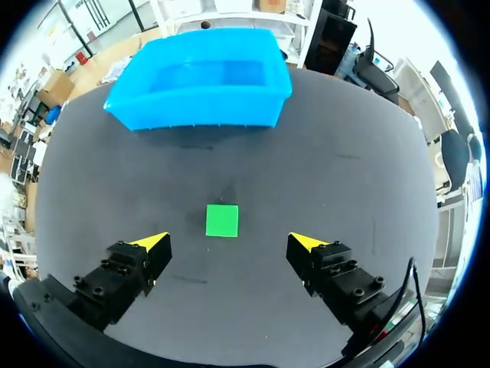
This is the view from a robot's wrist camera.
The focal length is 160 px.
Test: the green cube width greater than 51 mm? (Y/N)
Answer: N.
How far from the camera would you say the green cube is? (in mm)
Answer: 143
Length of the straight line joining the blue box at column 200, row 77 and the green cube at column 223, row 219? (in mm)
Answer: 226
